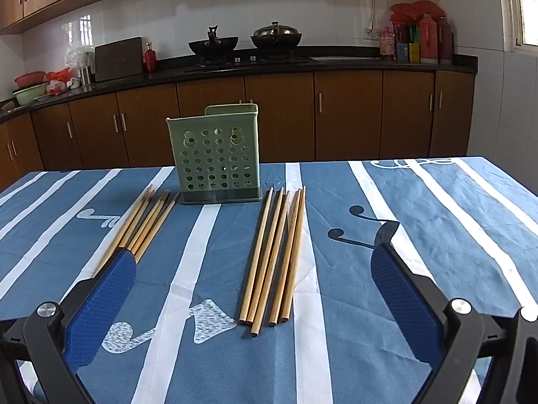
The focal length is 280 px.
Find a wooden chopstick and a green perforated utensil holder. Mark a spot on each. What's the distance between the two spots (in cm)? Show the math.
Wooden chopstick: pixel (263, 219), depth ≈ 37.6 cm
Green perforated utensil holder: pixel (215, 147), depth ≈ 40.0 cm
Offset across the image ≈ 12.0 cm
Depth offset = 40.0 - 37.6 = 2.4 cm
Total distance = √(offset across the image² + depth offset²) = √(12.0² + 2.4²) = 12.2 cm
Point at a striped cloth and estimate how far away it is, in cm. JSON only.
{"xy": [184, 381], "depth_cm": 17.4}
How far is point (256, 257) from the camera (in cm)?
30.8
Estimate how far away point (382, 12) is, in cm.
174.2
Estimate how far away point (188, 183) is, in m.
0.426
